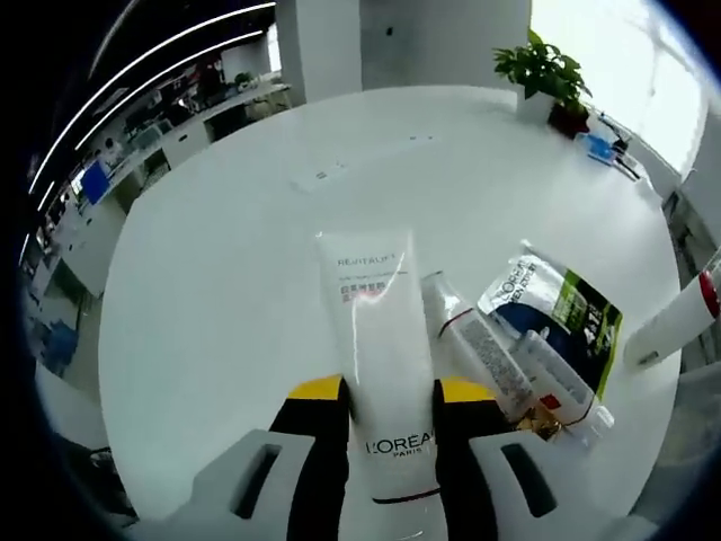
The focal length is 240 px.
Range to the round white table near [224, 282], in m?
0.21 m
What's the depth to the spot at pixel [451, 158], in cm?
34 cm
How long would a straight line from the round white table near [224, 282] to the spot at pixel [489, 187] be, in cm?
35 cm
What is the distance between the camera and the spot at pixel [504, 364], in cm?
13 cm
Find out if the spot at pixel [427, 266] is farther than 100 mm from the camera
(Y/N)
Y
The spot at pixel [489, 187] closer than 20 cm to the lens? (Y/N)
N
